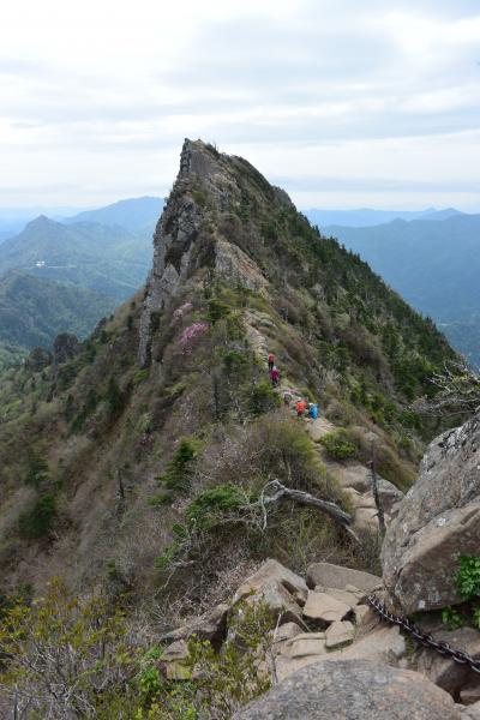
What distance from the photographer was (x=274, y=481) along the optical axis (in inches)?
477

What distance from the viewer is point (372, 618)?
7.37 meters

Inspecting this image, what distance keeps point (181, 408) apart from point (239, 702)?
19795mm

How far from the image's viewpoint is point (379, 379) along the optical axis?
1791 inches

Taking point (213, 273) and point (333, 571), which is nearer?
point (333, 571)

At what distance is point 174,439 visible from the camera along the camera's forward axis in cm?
2317

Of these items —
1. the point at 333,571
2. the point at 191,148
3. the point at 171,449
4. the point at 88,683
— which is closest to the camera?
the point at 88,683

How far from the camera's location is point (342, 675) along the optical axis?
4891 mm

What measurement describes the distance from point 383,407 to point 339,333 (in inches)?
482

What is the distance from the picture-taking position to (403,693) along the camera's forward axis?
15.2ft

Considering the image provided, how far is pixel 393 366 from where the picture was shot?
4756 centimetres

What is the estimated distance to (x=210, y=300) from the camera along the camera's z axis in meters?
32.7

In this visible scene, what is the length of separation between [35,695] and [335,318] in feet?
145

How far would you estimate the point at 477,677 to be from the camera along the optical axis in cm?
553

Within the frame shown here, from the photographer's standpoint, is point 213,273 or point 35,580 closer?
point 35,580

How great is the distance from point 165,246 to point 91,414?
1654cm

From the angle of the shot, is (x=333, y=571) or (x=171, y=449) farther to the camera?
(x=171, y=449)

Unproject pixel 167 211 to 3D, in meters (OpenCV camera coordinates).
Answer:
(-6.64, -13.56, 53.19)

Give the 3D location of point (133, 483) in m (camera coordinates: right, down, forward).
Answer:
(-4.64, 5.37, 25.39)

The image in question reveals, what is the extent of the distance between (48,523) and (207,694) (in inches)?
1151

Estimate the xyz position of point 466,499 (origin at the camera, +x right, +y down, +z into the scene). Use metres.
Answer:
(2.51, 1.55, 6.45)

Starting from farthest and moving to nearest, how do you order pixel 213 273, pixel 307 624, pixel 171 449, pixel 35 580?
pixel 213 273 → pixel 35 580 → pixel 171 449 → pixel 307 624

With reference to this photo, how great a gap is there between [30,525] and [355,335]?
2848 centimetres
